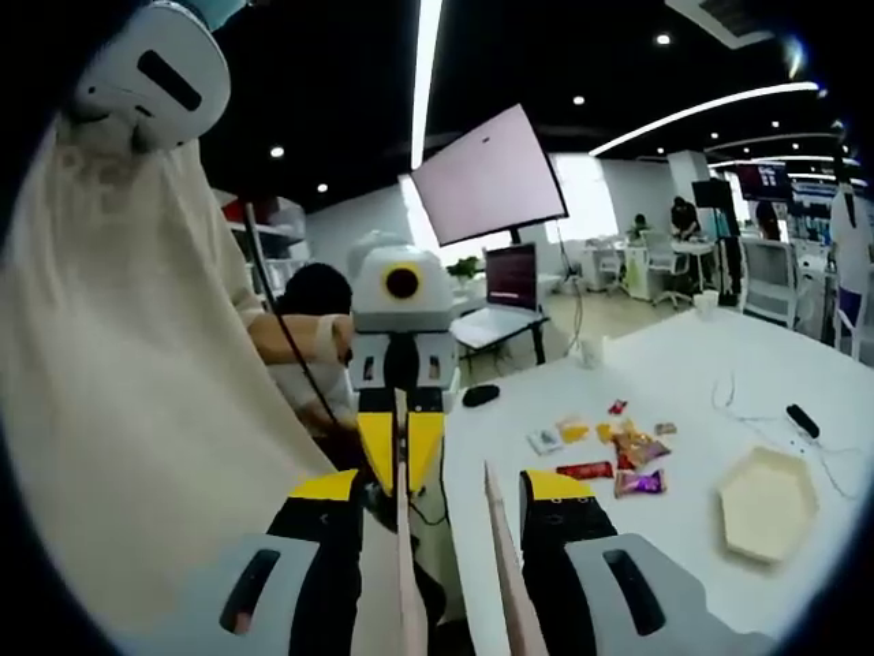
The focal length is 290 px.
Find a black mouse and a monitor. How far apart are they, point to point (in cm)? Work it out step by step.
Black mouse: pixel (478, 395), depth ≈ 72.5 cm
Monitor: pixel (489, 183), depth ≈ 80.7 cm
Gap across the image ≈ 63.3 cm
Depth gap = 80.7 − 72.5 = 8.2 cm
Straight-line distance = √(gap across the image² + depth gap²) = √(63.3² + 8.2²) = 63.8 cm
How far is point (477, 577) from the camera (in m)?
0.279
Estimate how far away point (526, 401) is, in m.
0.673
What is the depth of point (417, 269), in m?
0.198
